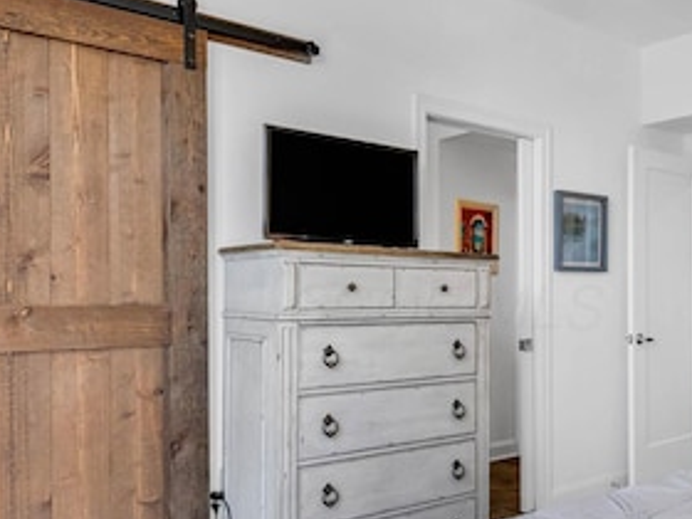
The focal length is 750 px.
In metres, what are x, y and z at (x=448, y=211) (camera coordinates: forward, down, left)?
(5.10, -0.32, -0.72)

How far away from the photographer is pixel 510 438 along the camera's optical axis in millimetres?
5226

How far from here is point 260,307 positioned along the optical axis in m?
2.56

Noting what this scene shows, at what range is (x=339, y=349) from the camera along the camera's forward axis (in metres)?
2.51

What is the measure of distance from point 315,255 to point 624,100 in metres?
2.77

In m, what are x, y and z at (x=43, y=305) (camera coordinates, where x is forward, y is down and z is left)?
(2.52, 0.15, 0.94)

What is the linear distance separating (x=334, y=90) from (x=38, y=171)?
122cm

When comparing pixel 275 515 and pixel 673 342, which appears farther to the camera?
pixel 673 342

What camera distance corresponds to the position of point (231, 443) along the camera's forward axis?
274 cm

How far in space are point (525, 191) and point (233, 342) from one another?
1.97 meters

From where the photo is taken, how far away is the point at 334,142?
289cm

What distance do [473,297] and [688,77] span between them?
2391 mm

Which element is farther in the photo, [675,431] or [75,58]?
[675,431]

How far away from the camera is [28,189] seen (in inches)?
99.1

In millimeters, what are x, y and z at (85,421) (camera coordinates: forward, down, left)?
(2571, 540, 840)

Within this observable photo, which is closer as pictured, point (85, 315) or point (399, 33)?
point (85, 315)

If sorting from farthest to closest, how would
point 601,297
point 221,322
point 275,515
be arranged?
point 601,297 > point 221,322 > point 275,515

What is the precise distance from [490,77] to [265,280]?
1857mm

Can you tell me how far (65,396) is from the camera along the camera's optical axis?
254cm

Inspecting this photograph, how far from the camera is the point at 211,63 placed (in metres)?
2.92

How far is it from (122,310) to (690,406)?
342 centimetres

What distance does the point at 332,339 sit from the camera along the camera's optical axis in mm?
2494

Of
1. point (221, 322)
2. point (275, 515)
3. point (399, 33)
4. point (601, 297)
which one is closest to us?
point (275, 515)
